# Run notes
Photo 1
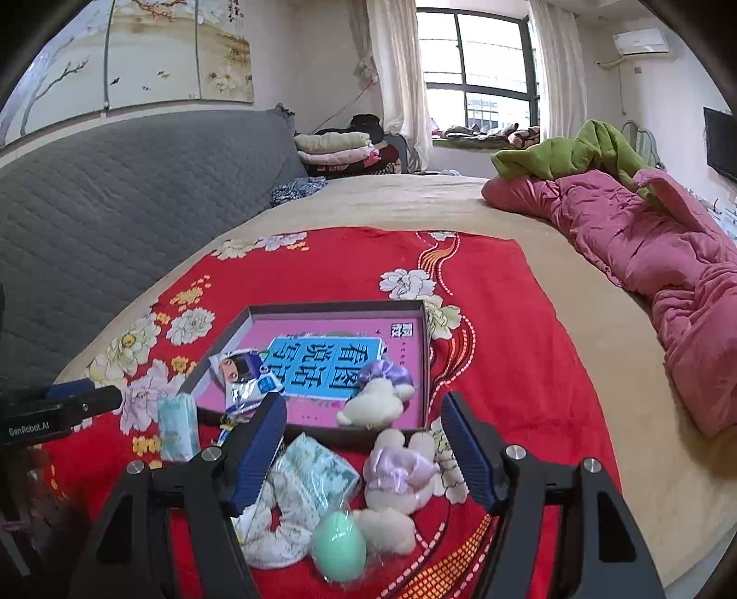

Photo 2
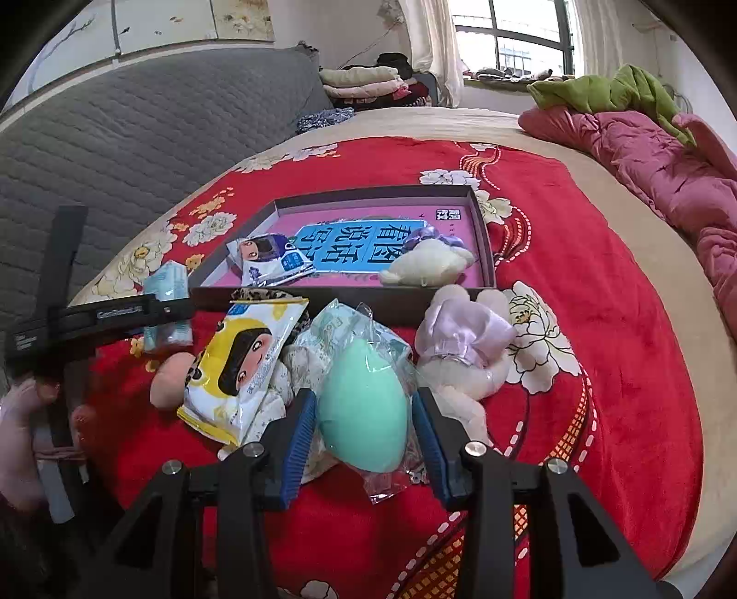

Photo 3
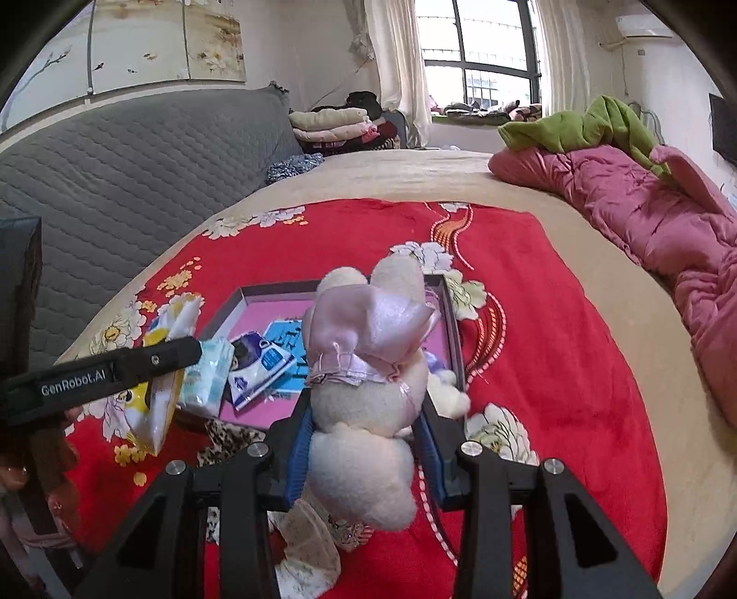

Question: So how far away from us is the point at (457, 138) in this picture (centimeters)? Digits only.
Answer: 219.4

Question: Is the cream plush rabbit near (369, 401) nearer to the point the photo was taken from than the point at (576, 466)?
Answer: Yes

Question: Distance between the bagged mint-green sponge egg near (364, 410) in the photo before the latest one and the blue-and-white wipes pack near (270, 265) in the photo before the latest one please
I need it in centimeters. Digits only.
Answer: 21.3

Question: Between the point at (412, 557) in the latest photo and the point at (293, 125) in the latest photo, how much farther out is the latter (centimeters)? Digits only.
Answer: 133.7

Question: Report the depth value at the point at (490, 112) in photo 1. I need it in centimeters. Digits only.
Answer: 250.1

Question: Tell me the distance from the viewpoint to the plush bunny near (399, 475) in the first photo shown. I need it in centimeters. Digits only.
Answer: 19.6

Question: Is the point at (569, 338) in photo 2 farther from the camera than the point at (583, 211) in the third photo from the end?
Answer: No

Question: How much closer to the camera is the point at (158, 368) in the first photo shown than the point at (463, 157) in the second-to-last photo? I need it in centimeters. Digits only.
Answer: 9.0

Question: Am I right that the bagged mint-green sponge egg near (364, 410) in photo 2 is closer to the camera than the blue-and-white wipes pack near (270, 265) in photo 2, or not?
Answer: Yes

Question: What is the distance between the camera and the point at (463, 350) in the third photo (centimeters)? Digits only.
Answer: 28.5

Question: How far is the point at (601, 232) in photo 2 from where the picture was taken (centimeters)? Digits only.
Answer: 26.4

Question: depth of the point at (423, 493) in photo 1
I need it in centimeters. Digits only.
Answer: 19.5

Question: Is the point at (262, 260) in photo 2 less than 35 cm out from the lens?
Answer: Yes

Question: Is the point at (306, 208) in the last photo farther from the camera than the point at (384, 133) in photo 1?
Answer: No

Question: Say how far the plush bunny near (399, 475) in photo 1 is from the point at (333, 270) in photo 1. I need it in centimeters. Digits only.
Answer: 44.9

